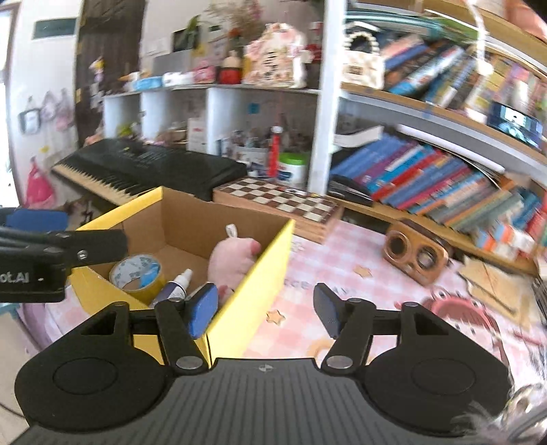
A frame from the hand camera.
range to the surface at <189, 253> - 44.2cm
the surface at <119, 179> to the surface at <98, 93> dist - 138.5cm
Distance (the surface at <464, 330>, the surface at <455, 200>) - 36.2cm
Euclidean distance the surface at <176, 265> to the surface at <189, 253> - 3.7cm
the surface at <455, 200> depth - 51.9cm
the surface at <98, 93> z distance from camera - 144.7cm
